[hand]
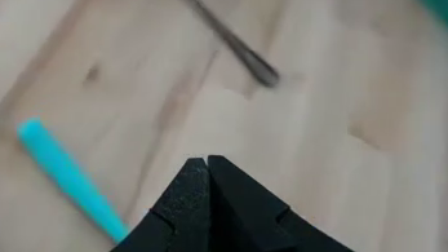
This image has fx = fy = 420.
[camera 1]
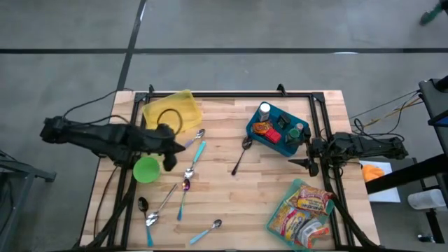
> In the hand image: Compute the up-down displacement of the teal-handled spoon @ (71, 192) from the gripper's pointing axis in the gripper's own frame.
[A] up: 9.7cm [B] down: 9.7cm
B
